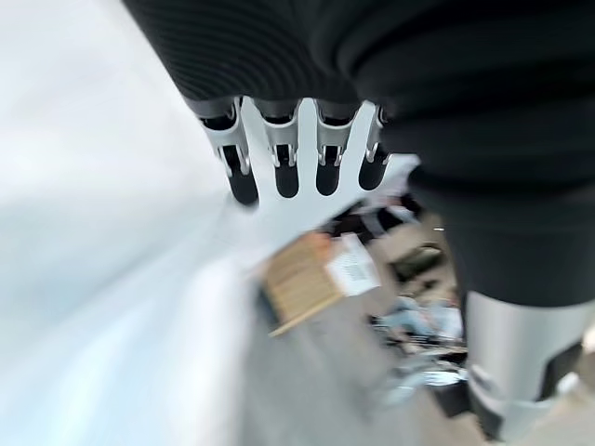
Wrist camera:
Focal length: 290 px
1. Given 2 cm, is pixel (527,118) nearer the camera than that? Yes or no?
No.
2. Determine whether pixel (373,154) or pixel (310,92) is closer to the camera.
In the depth comparison of pixel (373,154) and pixel (310,92), the closer one is pixel (310,92).
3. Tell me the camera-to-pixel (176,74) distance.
In this image, the depth of pixel (176,74) is roughly 6.5 cm.
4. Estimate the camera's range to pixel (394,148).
The distance from the camera to pixel (394,148) is 5.4 cm.
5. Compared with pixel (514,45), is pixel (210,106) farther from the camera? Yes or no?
Yes.
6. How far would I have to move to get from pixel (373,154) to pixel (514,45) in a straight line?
distance from pixel (373,154) to pixel (514,45) is roughly 12.6 cm
